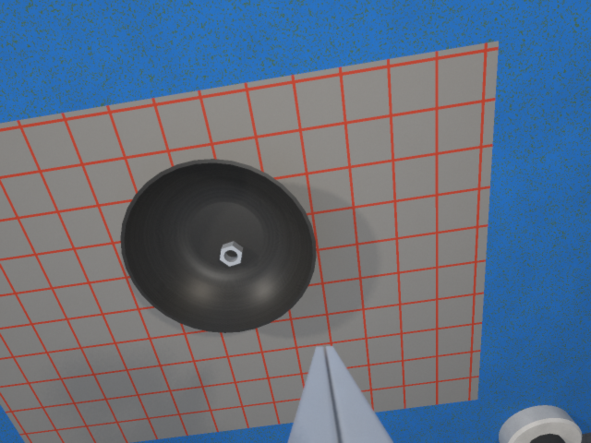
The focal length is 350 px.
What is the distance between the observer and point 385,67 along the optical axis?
0.283m

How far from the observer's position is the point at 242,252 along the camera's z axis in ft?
1.102

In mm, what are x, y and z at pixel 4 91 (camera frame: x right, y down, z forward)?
(-235, -105, 286)

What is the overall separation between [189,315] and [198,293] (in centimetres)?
2.2

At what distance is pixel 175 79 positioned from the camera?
284mm

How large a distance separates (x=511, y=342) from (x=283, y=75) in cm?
37.0

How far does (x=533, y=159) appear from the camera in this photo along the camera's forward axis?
0.314 metres

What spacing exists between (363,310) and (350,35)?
0.848ft

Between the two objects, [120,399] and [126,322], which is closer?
[126,322]

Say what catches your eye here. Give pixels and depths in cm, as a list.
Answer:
- nut (228, 258): 33.6 cm
- bowl (195, 234): 33.1 cm

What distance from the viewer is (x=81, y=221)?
0.329 m

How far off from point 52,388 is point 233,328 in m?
0.251

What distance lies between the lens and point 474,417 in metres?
0.435

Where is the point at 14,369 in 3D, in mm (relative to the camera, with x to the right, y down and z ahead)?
(-313, 165, 394)

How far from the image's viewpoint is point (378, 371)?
1.326 feet

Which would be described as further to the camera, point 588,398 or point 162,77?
point 588,398

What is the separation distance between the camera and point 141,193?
27.7cm

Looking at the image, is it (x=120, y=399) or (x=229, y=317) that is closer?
(x=229, y=317)
